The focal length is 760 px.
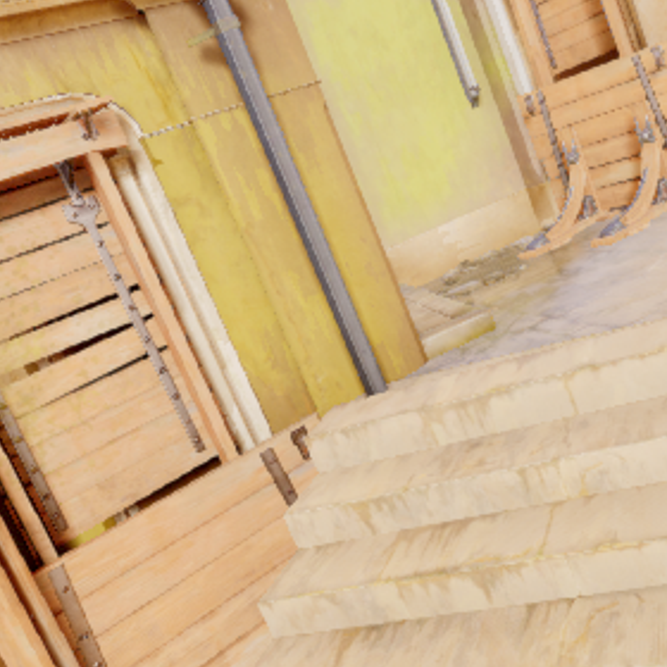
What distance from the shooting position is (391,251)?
9.00 meters

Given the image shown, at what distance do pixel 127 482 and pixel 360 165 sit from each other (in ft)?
16.3

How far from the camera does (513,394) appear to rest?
4210 mm

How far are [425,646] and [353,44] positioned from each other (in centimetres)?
701

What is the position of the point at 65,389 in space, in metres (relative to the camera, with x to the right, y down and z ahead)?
(-1.60, 0.32, 5.01)

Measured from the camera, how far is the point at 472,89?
884cm

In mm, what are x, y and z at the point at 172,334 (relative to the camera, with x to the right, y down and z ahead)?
(-992, -11, 5097)

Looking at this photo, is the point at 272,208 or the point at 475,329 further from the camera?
the point at 475,329

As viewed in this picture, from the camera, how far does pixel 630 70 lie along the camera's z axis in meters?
7.54

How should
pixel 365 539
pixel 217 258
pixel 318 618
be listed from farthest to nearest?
pixel 217 258 → pixel 365 539 → pixel 318 618

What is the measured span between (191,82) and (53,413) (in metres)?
2.24

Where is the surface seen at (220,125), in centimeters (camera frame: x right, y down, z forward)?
(-72, -139, 512)

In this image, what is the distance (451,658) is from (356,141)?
6.54 meters

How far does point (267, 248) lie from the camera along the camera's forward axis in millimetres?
5266

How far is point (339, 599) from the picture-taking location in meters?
3.97

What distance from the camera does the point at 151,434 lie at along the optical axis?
17.2 ft

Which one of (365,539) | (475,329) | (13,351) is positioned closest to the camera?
(365,539)

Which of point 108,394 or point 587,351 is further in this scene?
point 108,394

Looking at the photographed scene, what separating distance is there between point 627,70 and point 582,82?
0.60 metres

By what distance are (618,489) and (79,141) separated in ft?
12.0

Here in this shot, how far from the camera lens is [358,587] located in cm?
390

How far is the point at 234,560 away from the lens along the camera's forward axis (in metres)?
5.22

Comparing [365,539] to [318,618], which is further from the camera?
[365,539]
